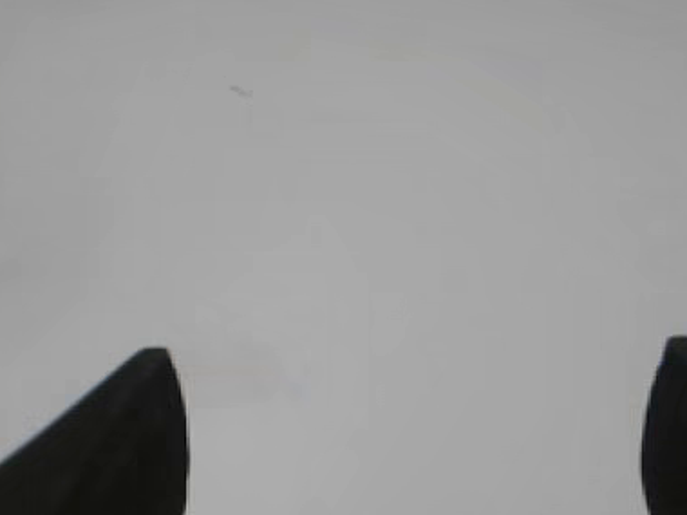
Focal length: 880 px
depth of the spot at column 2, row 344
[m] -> 0.372 meters.
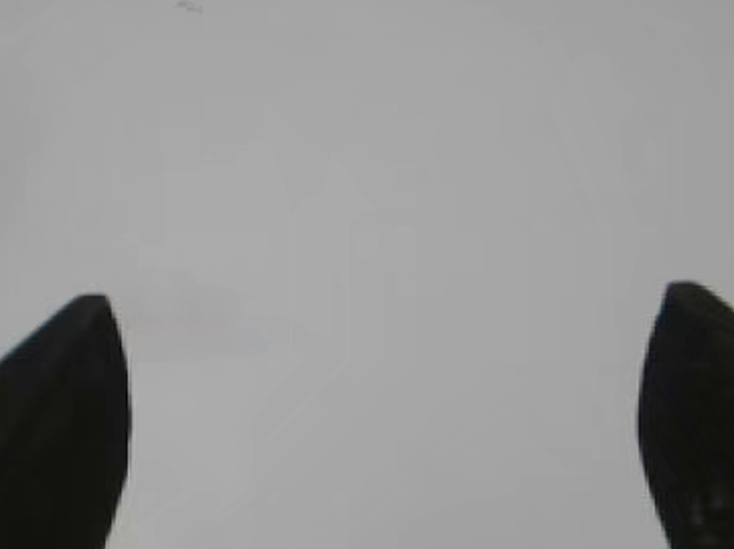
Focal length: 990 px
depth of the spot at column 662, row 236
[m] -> 0.381 meters.
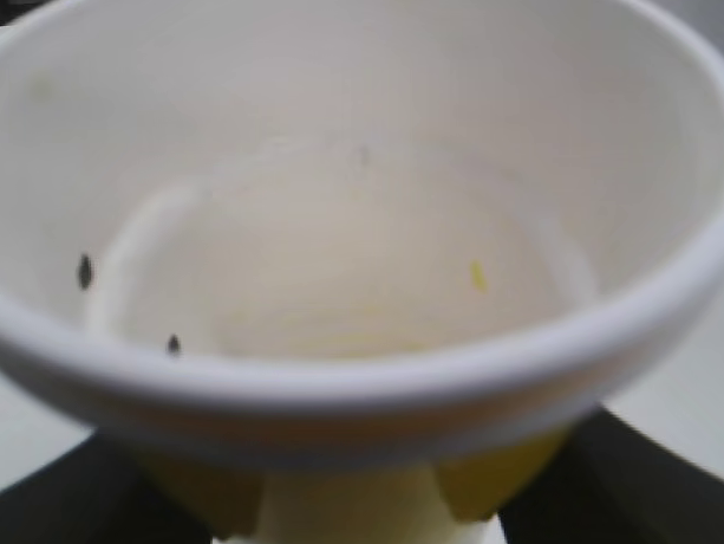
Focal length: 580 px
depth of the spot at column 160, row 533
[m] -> 0.069 meters.
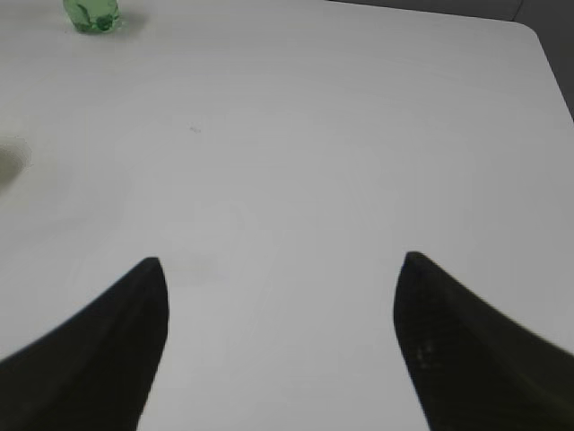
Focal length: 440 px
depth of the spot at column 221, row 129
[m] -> 0.452 meters.
